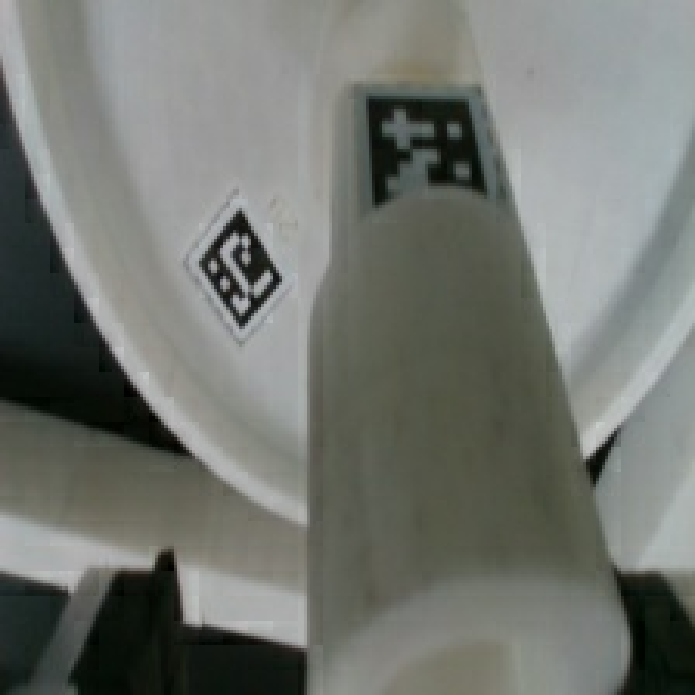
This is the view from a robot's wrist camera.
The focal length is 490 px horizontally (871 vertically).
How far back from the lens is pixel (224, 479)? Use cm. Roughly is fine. 18 cm
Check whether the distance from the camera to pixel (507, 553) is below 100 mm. yes
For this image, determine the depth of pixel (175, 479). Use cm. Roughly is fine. 19 cm
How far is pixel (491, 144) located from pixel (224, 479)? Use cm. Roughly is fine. 13 cm
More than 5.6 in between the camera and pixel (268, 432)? yes
